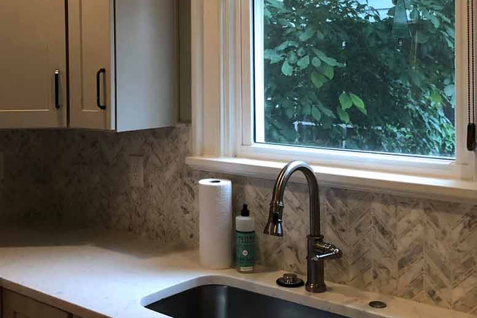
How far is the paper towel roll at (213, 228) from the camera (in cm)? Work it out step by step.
Opposite edges: (214, 178), (216, 269)
Real span ≈ 28.1 cm
Span in the image = √((216 − 214)² + (269 − 178)²) = 91 px
Focal length ≈ 650 px
Distance from the camera = focal length × real span / span in the image = 650 × 28.1 / 91 = 200.7 cm
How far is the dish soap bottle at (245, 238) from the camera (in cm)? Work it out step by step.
Opposite edges: (245, 203), (245, 272)
Real span ≈ 21.1 cm
Span in the image = 272 − 203 = 69 px
Distance from the camera = focal length × real span / span in the image = 650 × 21.1 / 69 = 198.8 cm
